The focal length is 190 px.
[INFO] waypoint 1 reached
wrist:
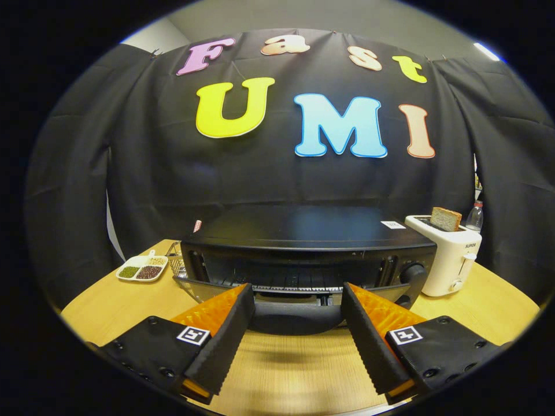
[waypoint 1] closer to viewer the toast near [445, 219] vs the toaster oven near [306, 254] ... the toaster oven
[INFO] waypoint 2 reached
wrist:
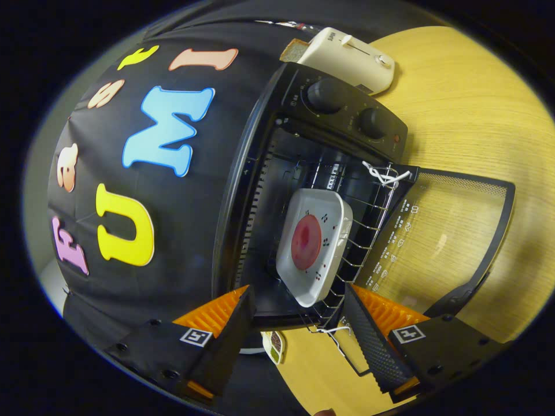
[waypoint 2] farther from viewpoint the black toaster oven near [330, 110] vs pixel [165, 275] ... pixel [165, 275]
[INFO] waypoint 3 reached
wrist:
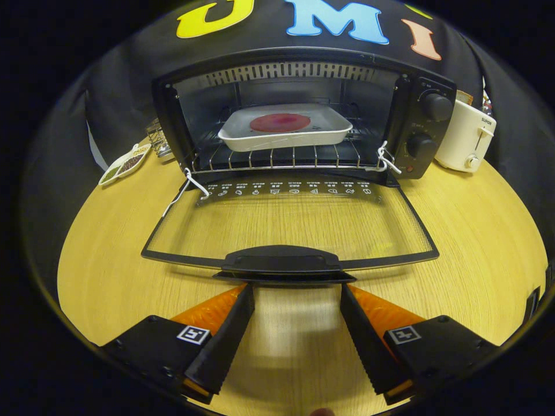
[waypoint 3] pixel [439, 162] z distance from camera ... 24.6 cm
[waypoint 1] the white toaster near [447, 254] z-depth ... 22.5 cm
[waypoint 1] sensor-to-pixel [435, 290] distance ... 24.1 cm
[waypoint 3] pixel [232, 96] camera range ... 29.8 cm
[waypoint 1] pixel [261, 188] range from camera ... 64.9 cm
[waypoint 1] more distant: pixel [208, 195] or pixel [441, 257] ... pixel [208, 195]
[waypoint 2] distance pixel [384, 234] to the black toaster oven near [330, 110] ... 16.8 cm
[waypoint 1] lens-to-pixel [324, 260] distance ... 18.4 cm
